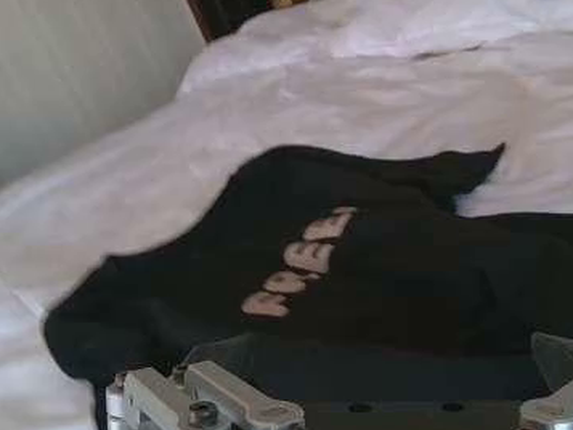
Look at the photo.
Q: Depth order question: does the surface at (426, 159) come after the surface at (312, 60) going away from the camera? (Y/N)
A: N
Q: Who's closer to the camera, the surface at (228, 106) or the surface at (442, 58)?
A: The surface at (442, 58) is closest.
Q: how far apart the surface at (130, 95) and the surface at (228, 106)
Measure in meters.
A: That's roughly 2.55 m.
Q: Is the surface at (193, 34) out past 7 m from the camera? (Y/N)
A: N
Q: Where along the depth axis is the surface at (238, 66), counting from the camera? Measure in meters.
A: 1.69 m, roughly.
Q: The surface at (130, 95) is less than 7.2 m from camera, true? (Y/N)
A: Y
Q: how far the surface at (442, 58) from the surface at (312, 60)
Measure in meters.
A: 0.41 m or so.
Q: How much distance lies between the surface at (238, 66) and the surface at (193, 34), point to point? Measure in meters.
A: Roughly 2.33 m in a straight line.
